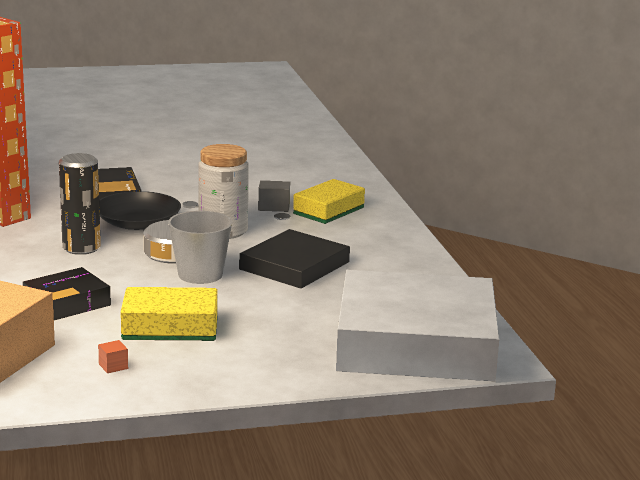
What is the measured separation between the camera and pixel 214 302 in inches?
63.44

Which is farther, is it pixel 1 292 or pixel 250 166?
pixel 250 166

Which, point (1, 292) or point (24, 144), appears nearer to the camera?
point (1, 292)

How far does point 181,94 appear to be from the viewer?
2.61 m

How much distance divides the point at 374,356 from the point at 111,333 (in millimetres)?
330

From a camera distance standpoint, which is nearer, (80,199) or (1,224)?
(80,199)

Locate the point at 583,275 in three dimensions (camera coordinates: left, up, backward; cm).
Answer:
(-77.9, -10.5, -389.0)

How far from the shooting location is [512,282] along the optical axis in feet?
12.55

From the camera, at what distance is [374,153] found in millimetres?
4251

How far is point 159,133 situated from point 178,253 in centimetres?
66.3

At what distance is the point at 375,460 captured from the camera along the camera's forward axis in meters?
2.89

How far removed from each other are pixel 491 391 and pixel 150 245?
21.59 inches

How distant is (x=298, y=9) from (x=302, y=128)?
1.88 m

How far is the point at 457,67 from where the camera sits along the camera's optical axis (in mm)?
4006

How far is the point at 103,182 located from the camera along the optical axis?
6.736ft

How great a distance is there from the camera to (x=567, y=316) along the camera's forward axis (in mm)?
3620

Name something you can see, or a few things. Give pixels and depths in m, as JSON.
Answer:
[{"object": "bowl", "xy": [137, 209], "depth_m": 1.991}, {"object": "box", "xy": [73, 291], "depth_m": 1.653}]

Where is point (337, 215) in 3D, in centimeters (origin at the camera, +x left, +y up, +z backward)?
(-2.7, 3.7, -199.5)
